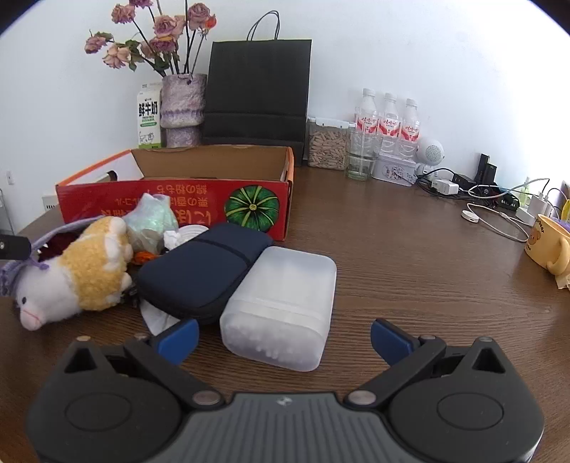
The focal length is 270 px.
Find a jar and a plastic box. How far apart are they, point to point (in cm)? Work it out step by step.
Jar: at (327, 143), depth ~ 59.0 cm
Plastic box: at (276, 319), depth ~ 15.0 cm
Gap in the image plane ~ 32.6 cm
Depth gap = 59.0 - 15.0 = 44.0 cm
Straight-line distance = sqrt(gap in the image plane**2 + depth gap**2) = sqrt(32.6**2 + 44.0**2) = 54.8 cm
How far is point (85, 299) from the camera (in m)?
0.161
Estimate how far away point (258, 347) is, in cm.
15.9
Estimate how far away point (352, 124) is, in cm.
55.9
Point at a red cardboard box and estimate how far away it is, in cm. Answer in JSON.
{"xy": [238, 183], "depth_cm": 26.4}
